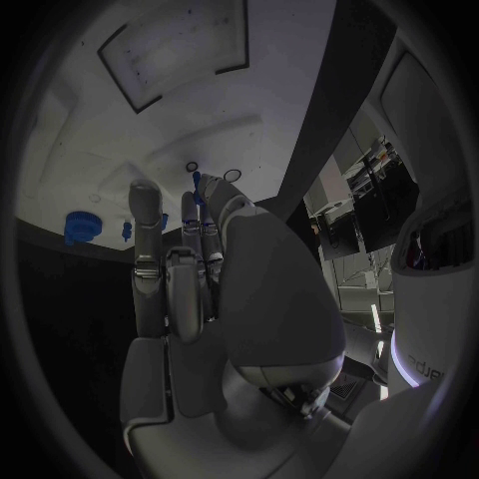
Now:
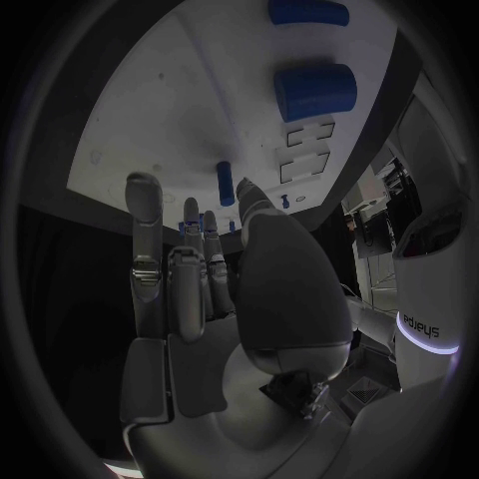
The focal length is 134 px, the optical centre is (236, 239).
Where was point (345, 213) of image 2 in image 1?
[310, 215]
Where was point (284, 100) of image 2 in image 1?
moved
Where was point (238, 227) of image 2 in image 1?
hidden
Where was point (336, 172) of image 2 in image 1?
[296, 118]
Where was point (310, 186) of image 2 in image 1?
[244, 142]
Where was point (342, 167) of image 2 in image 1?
[307, 107]
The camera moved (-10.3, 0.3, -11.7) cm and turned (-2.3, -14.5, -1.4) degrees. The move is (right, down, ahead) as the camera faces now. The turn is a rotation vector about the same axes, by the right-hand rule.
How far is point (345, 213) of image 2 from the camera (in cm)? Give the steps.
Match in image 1: (310, 215)
Lens distortion: too large to triangulate
Depth by eye ≈ 120.3 cm
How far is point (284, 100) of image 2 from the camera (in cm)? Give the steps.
Match in image 1: it moved, so can't triangulate
Depth by eye ≈ 6.9 cm
